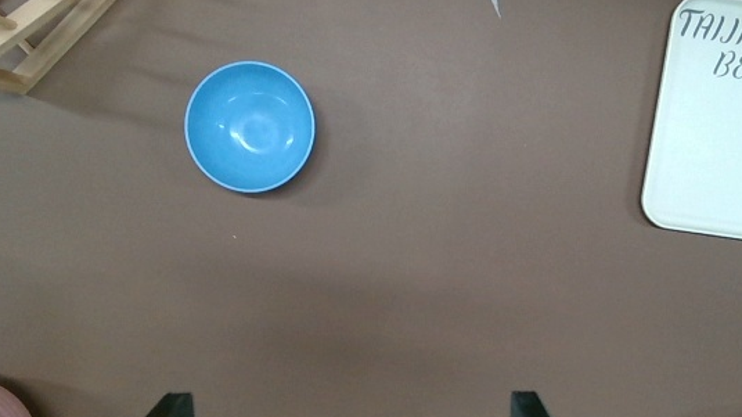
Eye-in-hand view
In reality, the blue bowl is 135 millimeters wide.
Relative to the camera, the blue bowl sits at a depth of 589 millimeters.
